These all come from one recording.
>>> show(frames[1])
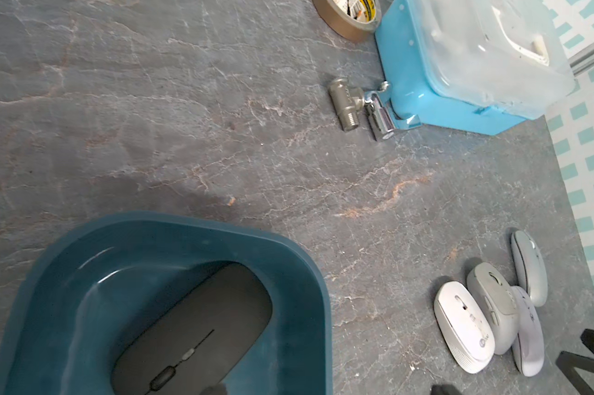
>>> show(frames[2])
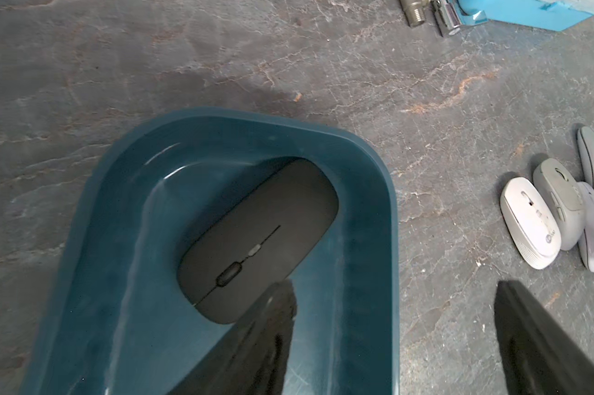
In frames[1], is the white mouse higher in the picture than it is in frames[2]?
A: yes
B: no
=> B
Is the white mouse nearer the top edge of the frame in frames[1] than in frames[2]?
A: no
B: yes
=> A
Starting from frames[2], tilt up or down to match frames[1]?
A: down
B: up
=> B
